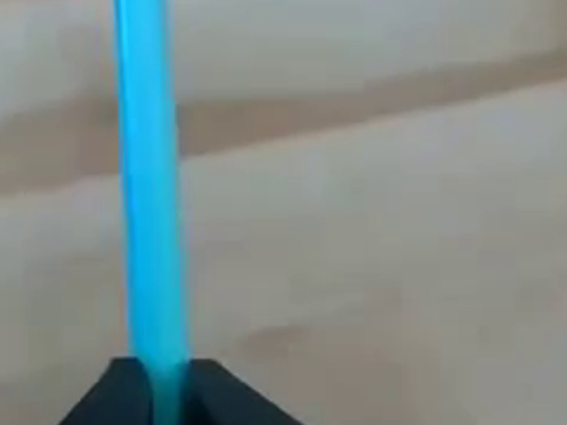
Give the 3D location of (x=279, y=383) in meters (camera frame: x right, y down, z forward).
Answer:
(-0.001, 0.037, 0.167)

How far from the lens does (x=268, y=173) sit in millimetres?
185

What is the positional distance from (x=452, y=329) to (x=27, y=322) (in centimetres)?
9.3

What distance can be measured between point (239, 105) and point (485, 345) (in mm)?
78

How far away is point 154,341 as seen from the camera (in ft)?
0.329

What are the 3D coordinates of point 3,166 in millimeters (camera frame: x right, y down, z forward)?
(-68, -12, 179)

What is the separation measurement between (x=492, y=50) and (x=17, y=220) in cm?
12.1

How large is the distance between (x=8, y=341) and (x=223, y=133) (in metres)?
0.071

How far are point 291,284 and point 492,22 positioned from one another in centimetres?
8.3

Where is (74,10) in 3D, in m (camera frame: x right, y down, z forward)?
(-0.054, -0.053, 0.197)

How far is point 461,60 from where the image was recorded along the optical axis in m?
0.201

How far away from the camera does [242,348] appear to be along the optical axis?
0.556ft

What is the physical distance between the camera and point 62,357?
0.538 ft

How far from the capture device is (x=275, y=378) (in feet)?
0.550

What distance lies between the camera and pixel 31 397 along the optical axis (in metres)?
0.160

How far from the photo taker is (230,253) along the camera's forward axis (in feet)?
0.581

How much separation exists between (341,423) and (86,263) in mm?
66

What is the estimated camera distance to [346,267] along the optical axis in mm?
179
